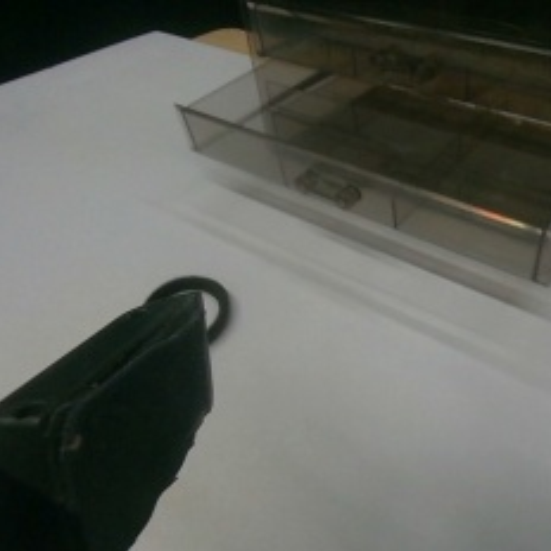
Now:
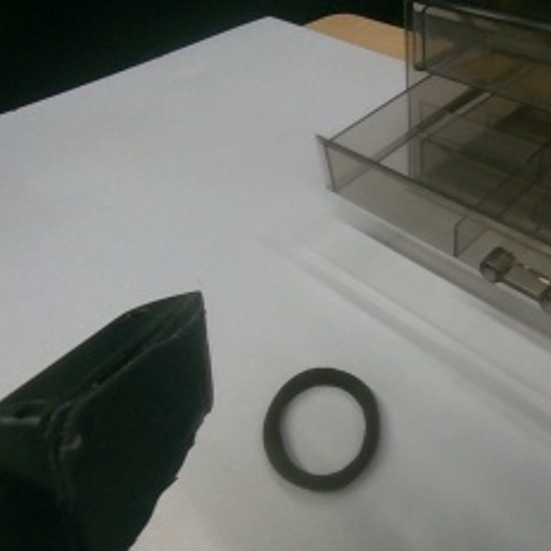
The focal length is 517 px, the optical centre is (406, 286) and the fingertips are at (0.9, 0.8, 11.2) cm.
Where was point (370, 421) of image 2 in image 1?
[223, 306]
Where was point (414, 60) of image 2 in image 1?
[255, 48]
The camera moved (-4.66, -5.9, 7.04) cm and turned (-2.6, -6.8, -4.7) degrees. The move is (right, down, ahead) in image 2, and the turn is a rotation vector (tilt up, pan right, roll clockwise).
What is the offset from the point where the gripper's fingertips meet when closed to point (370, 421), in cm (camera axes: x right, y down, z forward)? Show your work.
Same point in image 1: (223, 306)
Lens distortion: small
Without the rotation = (223, 306) rotated by (2.6, 6.8, 4.7) degrees = (289, 270)
Shift in y = 270 − 421 = -151 px
Pixels from centre = 270 − 286 = -16 px
Depth = (focal length × move down − pixels from centre × move ahead) ÷ shift = (517 × (-5.9) − (-16) × 7.04) ÷ (-151) = (-3050.3 − (-112.64)) ÷ (-151) = -2937.66 ÷ (-151) = 19.5 cm
Right of the camera = (x − centre x) × depth ÷ focal length = (370 − 406) × 19.5 ÷ 517 = -1.4 cm
Down from the camera = (y − centre y) × depth ÷ focal length = (421 − 286) × 19.5 ÷ 517 = 5.1 cm
From the fingertips = (right, down, depth) − fingertips = (-1.4, 5.1, 19.5) − (0.9, 0.8, 11.2) = (-2.3, 4.3, 8.3) cm
Between the fingers? no
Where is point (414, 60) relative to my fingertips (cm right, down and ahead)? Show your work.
Same point in image 1: (255, 48)
Lens distortion: small
Without the rotation = (255, 48) rotated by (2.6, 6.8, 4.7) degrees = (338, 16)
Shift in x = 338 − 414 = -76 px
Pixels from centre = 338 − 406 = -68 px
Depth = (focal length × move right − pixels from centre × move ahead) ÷ shift = (517 × (-4.66) − (-68) × 7.04) ÷ (-76) = (-2409.22 − (-478.72)) ÷ (-76) = -1930.5 ÷ (-76) = 25.4 cm
Right of the camera = (x − centre x) × depth ÷ focal length = (414 − 406) × 25.4 ÷ 517 = 0.4 cm
Down from the camera = (y − centre y) × depth ÷ focal length = (60 − 286) × 25.4 ÷ 517 = -11.1 cm
From the fingertips = (right, down, depth) − fingertips = (0.4, -11.1, 25.4) − (0.9, 0.8, 11.2) = (-0.5, -11.9, 14.2) cm
Between the fingers? no
